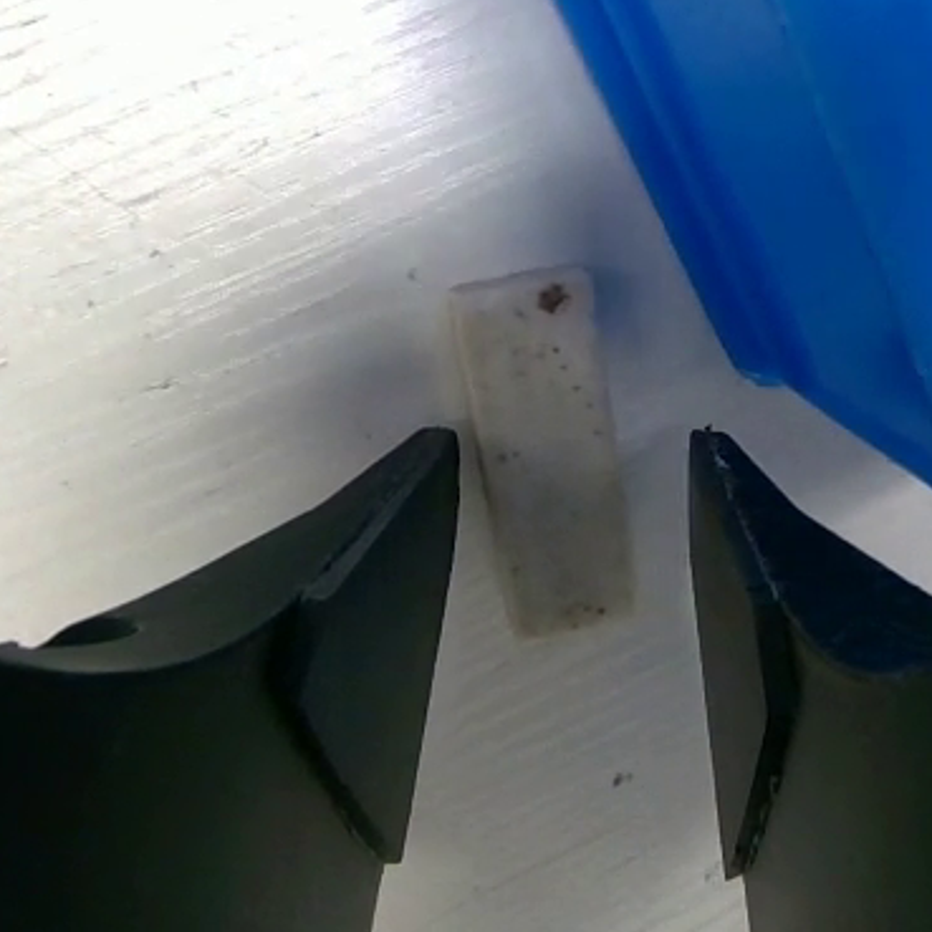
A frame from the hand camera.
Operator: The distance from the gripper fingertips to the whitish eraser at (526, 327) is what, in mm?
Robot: approximately 21 millimetres
